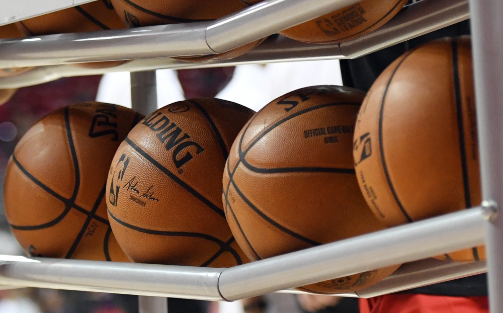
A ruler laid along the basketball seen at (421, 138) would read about 240 mm.
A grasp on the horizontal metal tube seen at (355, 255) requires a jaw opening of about 39 mm.
